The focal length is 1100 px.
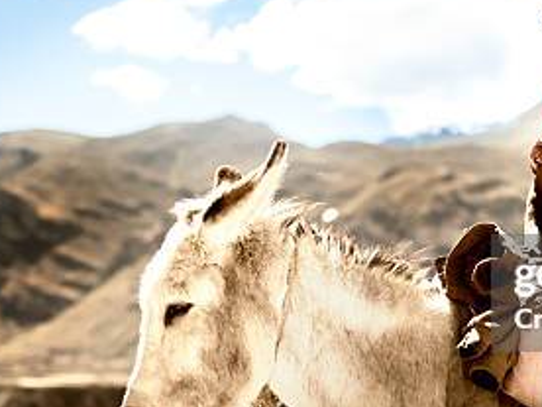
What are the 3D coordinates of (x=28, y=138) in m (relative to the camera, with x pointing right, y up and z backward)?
(-9.00, 2.41, -42.06)

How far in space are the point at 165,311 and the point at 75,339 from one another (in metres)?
29.9

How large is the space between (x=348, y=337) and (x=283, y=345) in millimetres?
206

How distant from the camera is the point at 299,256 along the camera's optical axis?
11.6 feet

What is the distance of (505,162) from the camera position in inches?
1576

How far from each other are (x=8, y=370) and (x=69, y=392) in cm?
628

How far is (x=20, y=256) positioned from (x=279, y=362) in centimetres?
3445

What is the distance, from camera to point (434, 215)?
3582 centimetres

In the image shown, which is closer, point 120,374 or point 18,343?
point 120,374

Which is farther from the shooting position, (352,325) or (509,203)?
(509,203)

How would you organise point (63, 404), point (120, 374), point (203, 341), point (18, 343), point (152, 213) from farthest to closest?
1. point (152, 213)
2. point (18, 343)
3. point (120, 374)
4. point (63, 404)
5. point (203, 341)

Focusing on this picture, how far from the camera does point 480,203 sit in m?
36.4

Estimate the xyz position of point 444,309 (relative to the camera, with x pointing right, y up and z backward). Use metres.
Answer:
(0.57, -0.35, -3.57)

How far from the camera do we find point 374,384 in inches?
135

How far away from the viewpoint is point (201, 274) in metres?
3.38

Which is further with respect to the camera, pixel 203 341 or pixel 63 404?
pixel 63 404

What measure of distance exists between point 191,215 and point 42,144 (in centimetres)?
3946

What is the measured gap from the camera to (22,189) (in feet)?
129

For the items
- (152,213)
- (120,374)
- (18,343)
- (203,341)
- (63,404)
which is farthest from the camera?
(152,213)

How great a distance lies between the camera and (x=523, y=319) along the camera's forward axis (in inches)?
129

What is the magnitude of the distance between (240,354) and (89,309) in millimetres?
31896

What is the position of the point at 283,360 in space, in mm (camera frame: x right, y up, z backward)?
(41, -497, -3473)

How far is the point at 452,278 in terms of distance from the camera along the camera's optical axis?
351 centimetres
